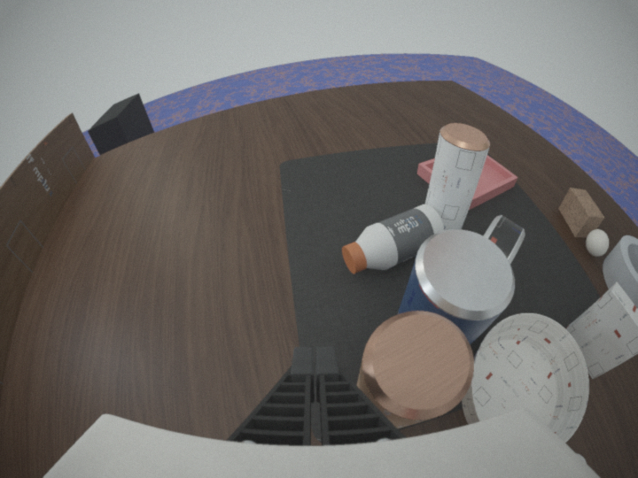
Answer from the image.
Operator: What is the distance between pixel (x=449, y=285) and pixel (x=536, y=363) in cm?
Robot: 17.2
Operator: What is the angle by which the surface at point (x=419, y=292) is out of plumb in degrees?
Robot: 1
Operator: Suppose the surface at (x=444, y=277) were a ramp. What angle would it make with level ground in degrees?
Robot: 0
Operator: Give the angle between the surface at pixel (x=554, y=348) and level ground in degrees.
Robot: 78
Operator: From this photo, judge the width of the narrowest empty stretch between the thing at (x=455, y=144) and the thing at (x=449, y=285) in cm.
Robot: 8.3
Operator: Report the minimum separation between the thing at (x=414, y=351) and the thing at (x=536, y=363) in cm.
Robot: 3.6
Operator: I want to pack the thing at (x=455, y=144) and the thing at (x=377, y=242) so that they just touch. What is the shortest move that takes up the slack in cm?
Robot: 0.5
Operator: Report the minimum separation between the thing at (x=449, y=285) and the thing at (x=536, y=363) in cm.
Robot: 0.7
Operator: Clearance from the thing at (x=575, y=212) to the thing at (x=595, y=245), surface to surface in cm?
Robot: 0.8
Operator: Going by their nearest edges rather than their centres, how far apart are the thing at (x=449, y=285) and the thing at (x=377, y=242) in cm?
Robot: 3.8
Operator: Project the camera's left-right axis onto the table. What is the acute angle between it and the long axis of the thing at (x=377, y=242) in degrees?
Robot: 24
